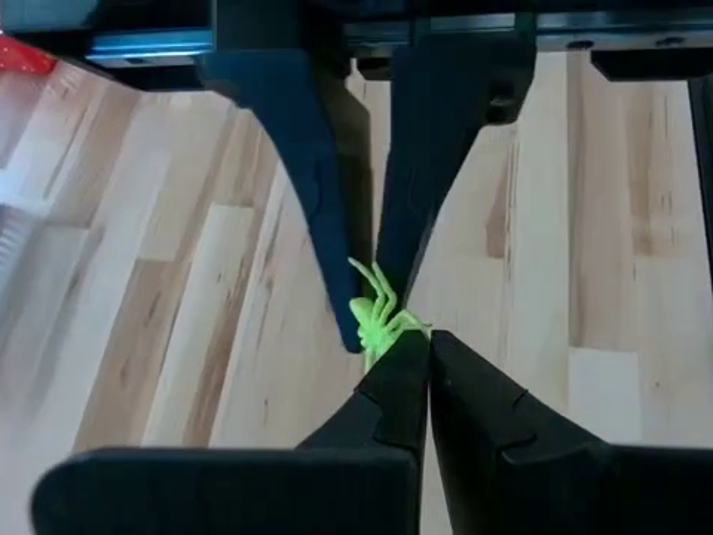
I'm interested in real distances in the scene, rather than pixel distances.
Prompt: Between pixel [40, 309] and pixel [57, 401], how far is it? A rough figure will do.
Response: 70 mm

Prompt: Pixel [57, 401]: more than 600 mm from the lens or not? True or false?
Response: false

Prompt: Which is closer: pixel [248, 333], pixel [372, 424]?
Response: pixel [372, 424]

Prompt: Compute the depth of pixel [608, 210] in camera coordinates. A rough figure will do.
Response: 336 mm

Prompt: I need to know: is pixel [299, 171] over 50 mm from the camera? True or false?
Response: true

Prompt: Tell me the distance between the camera and pixel [502, 214]. A rough figure will do.
Response: 344 mm

Prompt: Please tell me the depth of pixel [40, 309] as seen from the camera. A rough figure will do.
Response: 356 mm

